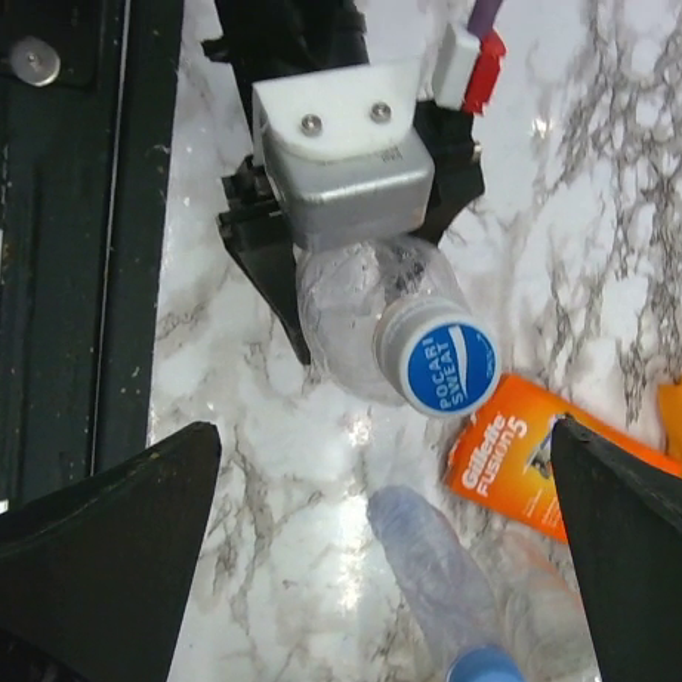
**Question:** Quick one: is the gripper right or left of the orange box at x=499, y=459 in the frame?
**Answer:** left

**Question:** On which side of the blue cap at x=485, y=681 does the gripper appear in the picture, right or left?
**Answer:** left

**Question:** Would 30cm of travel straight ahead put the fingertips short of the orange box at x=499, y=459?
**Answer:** nope

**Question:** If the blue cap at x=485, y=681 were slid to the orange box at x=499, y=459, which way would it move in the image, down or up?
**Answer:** up

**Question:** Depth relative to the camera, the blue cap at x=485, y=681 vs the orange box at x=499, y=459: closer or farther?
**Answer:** closer

